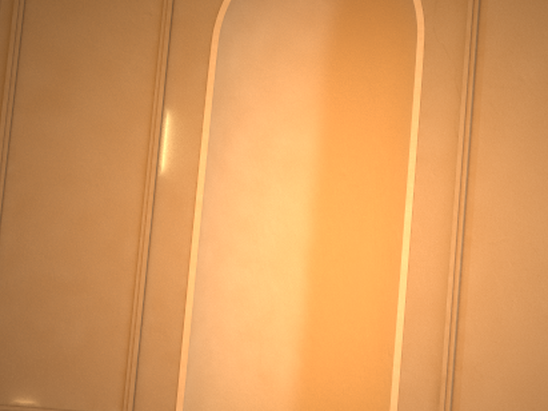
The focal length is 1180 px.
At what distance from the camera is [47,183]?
205 inches

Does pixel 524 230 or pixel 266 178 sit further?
pixel 266 178

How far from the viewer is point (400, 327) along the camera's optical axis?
4.70 m

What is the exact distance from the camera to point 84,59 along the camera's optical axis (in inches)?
208

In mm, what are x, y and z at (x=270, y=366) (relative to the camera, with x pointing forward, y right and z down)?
(5310, -18, 725)

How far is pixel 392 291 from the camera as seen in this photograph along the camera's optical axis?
5.09m

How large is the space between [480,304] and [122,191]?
1653 mm

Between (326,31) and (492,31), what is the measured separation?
102 centimetres

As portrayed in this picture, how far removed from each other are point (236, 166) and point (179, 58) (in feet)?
1.76

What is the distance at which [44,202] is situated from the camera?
5.20 metres

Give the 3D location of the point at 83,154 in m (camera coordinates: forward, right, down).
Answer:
(5.22, -0.83, -0.22)

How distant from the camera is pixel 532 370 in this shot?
4.36 meters

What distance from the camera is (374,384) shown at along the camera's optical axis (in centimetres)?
511

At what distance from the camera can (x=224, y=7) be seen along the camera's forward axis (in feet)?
17.1

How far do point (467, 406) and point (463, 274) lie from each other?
20.3 inches

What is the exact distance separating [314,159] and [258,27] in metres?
0.65

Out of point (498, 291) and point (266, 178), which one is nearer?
point (498, 291)

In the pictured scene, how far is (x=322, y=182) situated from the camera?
5435 millimetres

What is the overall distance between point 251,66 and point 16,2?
1.06 metres

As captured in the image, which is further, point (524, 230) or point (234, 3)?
point (234, 3)

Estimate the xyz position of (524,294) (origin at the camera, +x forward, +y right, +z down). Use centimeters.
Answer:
(443, 95, 34)
